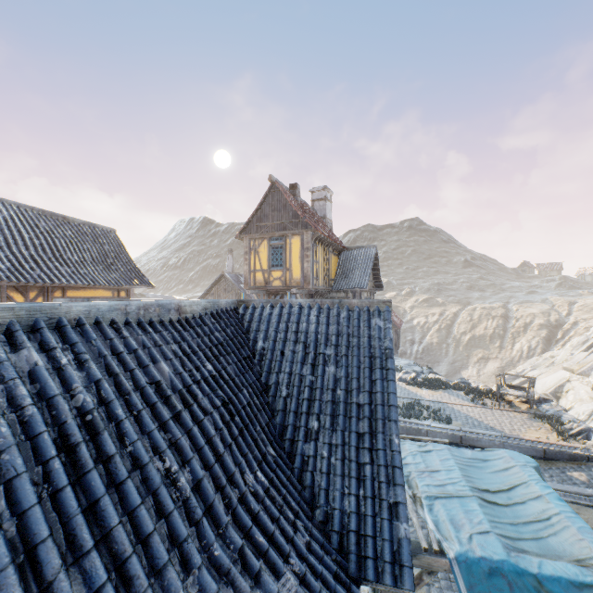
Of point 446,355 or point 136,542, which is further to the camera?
point 446,355

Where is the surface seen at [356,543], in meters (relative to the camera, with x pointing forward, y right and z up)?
(3.41, 0.69, -2.84)

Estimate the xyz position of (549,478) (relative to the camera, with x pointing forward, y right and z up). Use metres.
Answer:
(11.57, 9.89, -7.10)

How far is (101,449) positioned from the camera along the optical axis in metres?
2.16

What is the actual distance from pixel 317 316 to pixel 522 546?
4414 millimetres

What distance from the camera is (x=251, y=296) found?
27.8 metres

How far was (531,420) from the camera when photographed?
1567cm

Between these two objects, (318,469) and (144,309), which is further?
(318,469)

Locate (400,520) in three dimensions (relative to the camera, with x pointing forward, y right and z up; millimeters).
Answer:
(3500, 1230, -2641)

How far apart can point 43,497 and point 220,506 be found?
143 cm

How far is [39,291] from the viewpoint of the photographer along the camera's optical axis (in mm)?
9961

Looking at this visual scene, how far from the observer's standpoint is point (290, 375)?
195 inches

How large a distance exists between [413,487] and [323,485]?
8.16 feet

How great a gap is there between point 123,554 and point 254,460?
179cm

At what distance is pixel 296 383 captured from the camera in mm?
4816

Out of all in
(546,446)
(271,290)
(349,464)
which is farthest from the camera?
(271,290)

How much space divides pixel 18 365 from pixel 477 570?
18.3 ft

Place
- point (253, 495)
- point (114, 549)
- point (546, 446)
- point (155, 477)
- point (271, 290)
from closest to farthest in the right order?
point (114, 549), point (155, 477), point (253, 495), point (546, 446), point (271, 290)

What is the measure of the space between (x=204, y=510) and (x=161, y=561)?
22.3 inches

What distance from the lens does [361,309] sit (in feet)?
18.3

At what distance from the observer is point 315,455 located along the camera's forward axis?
4125 mm

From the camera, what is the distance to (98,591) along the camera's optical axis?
5.49 feet

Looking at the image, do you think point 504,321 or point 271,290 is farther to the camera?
point 504,321
